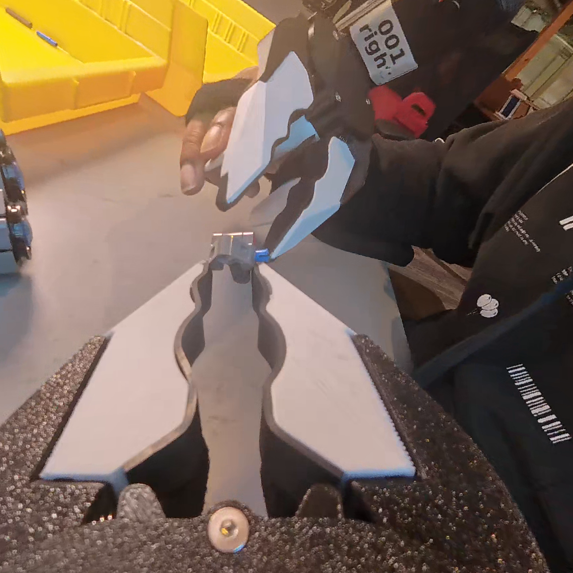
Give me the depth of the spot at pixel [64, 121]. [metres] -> Its depth is about 0.294 metres.
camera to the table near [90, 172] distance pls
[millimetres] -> About 269 millimetres from the camera.
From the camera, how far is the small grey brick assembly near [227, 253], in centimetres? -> That's 12.5 centimetres.
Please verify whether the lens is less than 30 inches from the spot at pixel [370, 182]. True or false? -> true
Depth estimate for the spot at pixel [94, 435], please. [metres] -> Somewhere near 0.063 metres.
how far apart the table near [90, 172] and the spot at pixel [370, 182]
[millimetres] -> I get 267 millimetres.
